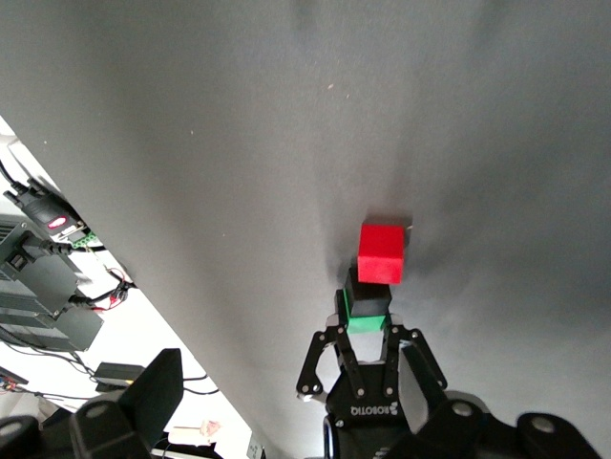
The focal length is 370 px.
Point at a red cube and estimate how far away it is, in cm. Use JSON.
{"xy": [380, 248], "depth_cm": 28.9}
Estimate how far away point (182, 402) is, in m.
0.893
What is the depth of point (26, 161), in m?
0.320
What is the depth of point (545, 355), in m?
0.426
